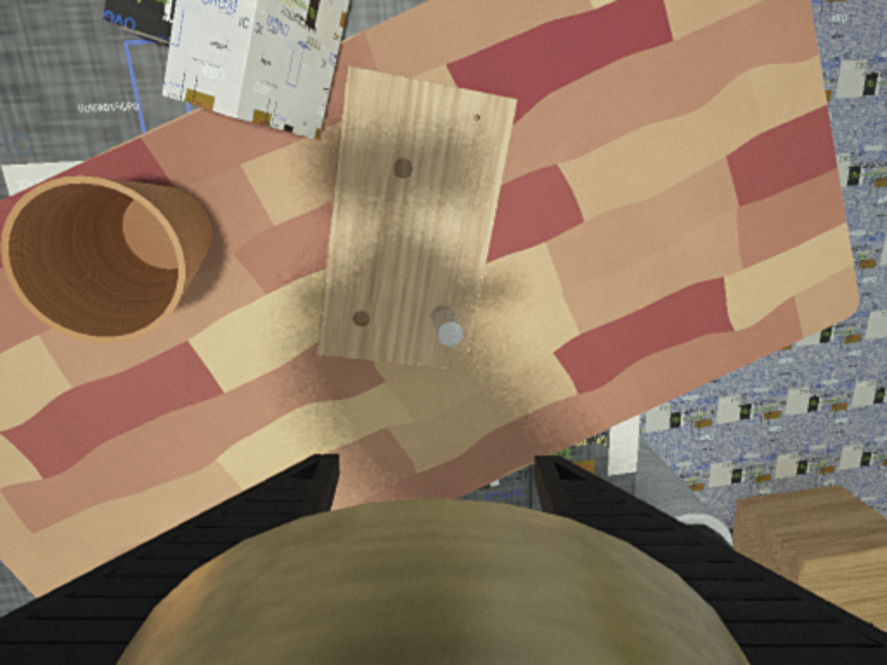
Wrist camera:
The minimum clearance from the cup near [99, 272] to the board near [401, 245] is 7.2 cm.
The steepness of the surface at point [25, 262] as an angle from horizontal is 83°.
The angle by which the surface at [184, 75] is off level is 24°.
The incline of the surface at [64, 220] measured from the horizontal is 83°.
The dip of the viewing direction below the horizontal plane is 70°.
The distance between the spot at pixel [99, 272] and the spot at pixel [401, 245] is 17.6 cm.
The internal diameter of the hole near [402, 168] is 1.3 cm.
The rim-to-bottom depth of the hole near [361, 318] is 0.5 cm.
